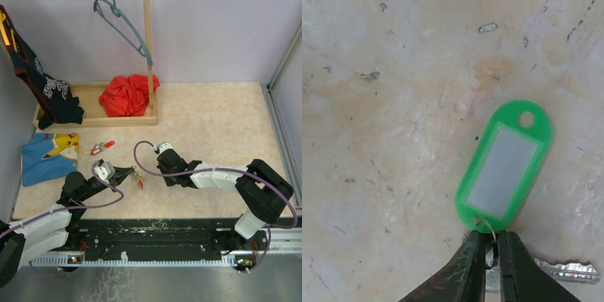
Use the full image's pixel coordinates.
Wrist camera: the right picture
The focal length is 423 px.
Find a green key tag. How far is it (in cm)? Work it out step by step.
Pixel: (505, 167)
Endpoints: (474, 153), (533, 180)
Size in the image = √((533 − 474)² + (180 − 153)²) = 65 px
Actual size ≈ 2.3 cm
Distance = focal length × actual size ÷ size in the image = 423 × 2.3 ÷ 65 = 15.0 cm
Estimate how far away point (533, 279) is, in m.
0.10
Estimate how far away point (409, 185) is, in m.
0.15
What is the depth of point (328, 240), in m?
0.16
